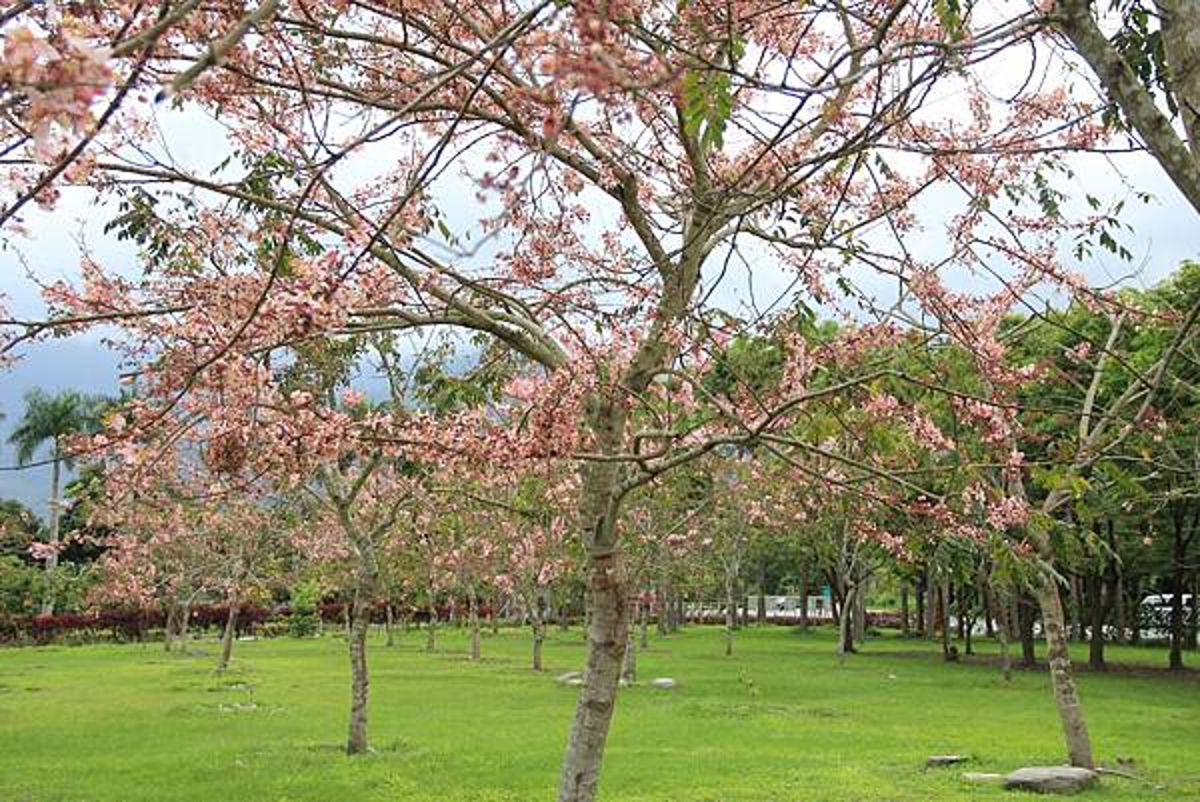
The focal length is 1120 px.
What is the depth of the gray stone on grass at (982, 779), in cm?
1019.5
